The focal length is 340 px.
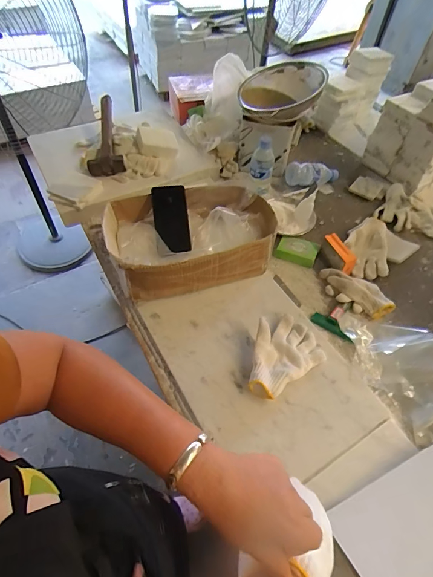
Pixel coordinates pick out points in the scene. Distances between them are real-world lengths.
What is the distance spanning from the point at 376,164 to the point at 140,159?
2.289ft

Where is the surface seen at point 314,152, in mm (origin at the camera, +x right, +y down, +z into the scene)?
(327, -454, 1131)

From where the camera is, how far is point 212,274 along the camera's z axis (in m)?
0.714

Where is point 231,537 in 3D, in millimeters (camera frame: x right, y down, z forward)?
(12, 207, 281)

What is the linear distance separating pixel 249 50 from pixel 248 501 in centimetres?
246.6

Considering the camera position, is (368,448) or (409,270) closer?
(368,448)

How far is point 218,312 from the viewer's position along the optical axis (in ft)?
2.368

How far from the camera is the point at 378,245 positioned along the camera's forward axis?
81.5 cm

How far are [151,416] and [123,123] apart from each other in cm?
97.5

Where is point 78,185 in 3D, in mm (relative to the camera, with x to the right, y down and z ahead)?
(-355, -265, 870)

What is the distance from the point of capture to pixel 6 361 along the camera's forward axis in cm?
29.4

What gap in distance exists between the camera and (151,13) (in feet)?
5.383

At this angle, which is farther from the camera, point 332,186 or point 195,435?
point 332,186

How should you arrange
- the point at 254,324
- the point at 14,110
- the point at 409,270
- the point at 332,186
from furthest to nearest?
the point at 14,110 → the point at 332,186 → the point at 409,270 → the point at 254,324

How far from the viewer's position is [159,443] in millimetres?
309

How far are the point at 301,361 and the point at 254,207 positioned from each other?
0.372 meters

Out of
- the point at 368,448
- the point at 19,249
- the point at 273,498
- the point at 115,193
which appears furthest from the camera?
the point at 19,249

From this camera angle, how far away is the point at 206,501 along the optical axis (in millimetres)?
284

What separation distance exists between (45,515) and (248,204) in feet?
2.261

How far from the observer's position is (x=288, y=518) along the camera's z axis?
0.279 metres

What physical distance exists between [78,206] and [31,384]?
597mm

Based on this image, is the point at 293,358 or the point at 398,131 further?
the point at 398,131

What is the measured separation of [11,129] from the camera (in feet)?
5.255
